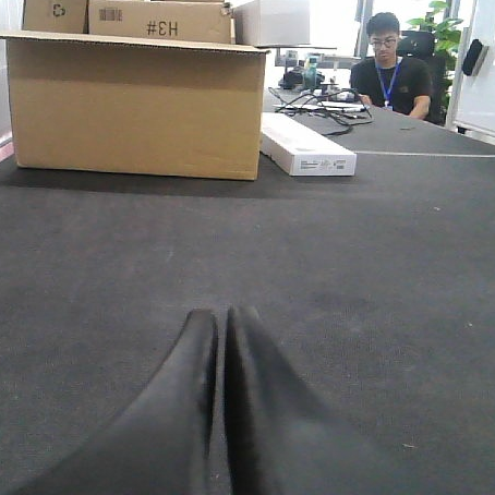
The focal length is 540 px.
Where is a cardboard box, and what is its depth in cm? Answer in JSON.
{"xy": [101, 103], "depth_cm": 96.8}
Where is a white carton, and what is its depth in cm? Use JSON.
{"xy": [300, 151], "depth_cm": 109.8}
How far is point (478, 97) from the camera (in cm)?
173.4
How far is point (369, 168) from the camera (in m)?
1.197
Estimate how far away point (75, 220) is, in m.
0.762
